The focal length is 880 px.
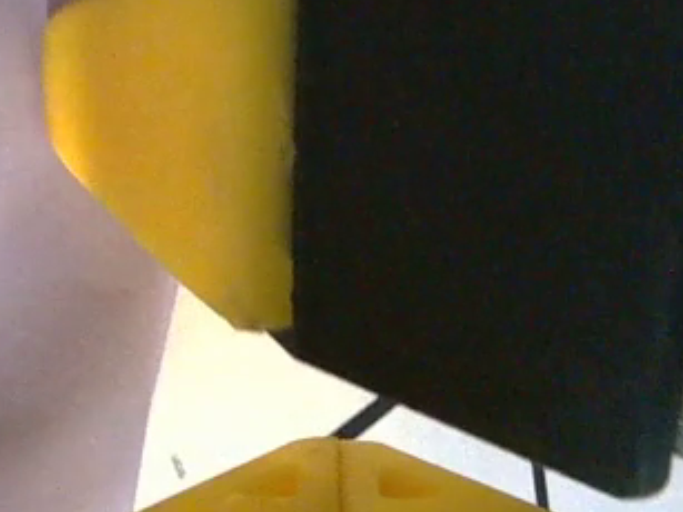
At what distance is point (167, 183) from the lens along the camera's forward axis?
79 mm

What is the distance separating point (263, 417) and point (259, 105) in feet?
0.217

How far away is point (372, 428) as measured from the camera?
14.3 centimetres

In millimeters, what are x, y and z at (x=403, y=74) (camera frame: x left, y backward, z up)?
(-5, -65, 13)

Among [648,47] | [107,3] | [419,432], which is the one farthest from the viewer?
[419,432]

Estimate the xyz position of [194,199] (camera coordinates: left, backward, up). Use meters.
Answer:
(0.013, -0.076, 0.005)

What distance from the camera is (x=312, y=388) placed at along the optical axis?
0.131 metres

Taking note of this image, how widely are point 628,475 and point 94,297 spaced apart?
62 mm

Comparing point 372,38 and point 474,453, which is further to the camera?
point 474,453

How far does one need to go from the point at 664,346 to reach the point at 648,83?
1.8 centimetres

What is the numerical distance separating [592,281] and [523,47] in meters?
0.017

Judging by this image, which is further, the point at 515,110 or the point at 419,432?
the point at 419,432

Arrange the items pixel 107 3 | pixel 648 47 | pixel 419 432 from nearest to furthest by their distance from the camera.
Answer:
pixel 648 47 < pixel 107 3 < pixel 419 432

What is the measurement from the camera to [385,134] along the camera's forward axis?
67 mm

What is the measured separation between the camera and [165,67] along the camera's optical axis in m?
0.074

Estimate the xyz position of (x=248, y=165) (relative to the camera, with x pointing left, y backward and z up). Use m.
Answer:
(0.008, -0.071, 0.007)

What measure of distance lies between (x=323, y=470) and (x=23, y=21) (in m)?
0.055

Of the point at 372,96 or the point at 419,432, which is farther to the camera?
the point at 419,432

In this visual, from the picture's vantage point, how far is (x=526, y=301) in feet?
0.217

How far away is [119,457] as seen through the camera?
109 mm

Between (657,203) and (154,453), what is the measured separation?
7.5 cm

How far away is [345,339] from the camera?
7.5 centimetres

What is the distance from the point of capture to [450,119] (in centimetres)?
6.4
